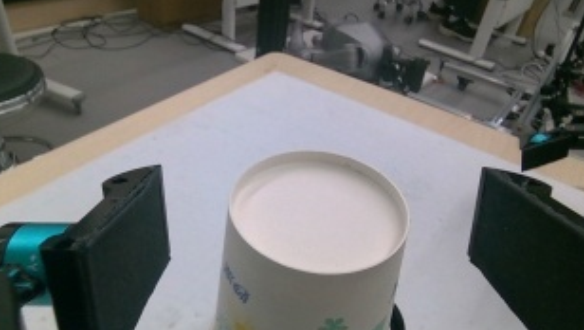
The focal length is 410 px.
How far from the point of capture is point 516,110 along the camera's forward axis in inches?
80.82

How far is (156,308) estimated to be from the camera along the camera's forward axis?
0.991 ft

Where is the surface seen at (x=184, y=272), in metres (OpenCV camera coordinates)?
(-0.088, 0.088, 0.333)

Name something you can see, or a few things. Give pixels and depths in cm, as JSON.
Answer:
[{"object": "top cup", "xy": [317, 272], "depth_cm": 10.6}]

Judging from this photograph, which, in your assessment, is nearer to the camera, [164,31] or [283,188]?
[283,188]

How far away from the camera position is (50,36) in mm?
2199

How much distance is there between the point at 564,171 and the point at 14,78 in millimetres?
1138

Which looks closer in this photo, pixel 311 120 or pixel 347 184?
pixel 347 184

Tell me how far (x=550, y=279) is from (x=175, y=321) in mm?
273

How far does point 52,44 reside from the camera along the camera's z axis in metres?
2.132

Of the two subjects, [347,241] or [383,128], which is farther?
[383,128]

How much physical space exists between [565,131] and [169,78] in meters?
1.855

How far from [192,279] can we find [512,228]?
281 mm

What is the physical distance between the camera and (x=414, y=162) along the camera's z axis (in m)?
0.503

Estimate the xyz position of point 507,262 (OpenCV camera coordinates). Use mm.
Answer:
(49, 22, 93)

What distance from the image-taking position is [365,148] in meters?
0.514

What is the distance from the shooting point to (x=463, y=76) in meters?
2.304

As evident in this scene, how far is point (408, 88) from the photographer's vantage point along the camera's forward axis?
78.85 inches
